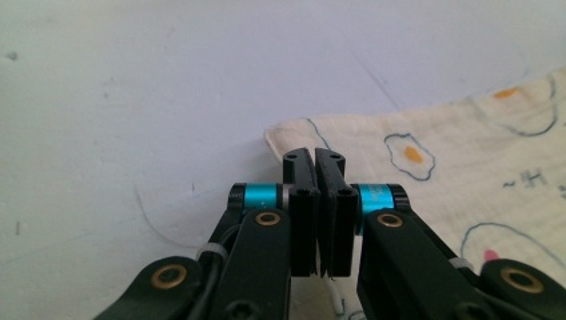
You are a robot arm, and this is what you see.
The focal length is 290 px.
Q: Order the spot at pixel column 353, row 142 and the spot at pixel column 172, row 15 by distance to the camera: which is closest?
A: The spot at pixel column 353, row 142 is closer.
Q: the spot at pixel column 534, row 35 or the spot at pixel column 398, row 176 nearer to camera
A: The spot at pixel column 398, row 176, by the look of it.
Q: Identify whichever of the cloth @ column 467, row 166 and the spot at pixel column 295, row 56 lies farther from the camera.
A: That would be the spot at pixel column 295, row 56.
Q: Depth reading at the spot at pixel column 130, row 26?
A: Around 178 mm.
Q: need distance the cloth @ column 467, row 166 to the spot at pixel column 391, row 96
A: They're about 57 mm apart.
